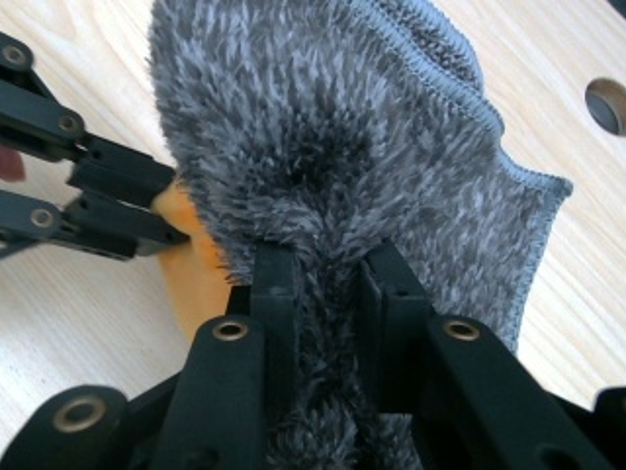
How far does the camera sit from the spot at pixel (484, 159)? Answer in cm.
roughly 11.7 centimetres
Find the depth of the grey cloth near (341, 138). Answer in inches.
roughly 3.5 inches
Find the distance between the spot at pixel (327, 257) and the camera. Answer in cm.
roughly 9.1 centimetres
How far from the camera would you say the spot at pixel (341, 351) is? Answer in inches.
roughly 3.6 inches
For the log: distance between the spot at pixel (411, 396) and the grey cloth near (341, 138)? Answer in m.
roughly 0.053 metres
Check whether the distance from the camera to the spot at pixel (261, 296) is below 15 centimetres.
yep
